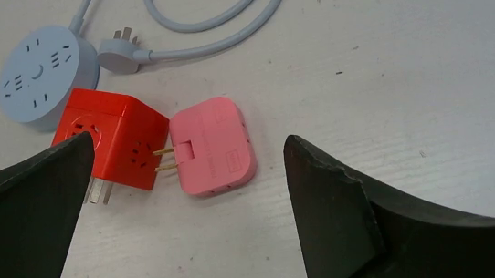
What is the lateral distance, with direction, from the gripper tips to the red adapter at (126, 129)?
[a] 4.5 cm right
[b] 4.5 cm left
b
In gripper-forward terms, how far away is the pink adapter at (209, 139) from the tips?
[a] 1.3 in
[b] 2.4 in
b
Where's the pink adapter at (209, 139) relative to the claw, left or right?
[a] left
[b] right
b
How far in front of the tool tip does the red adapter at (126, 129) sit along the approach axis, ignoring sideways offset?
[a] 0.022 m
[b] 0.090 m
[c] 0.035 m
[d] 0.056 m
d
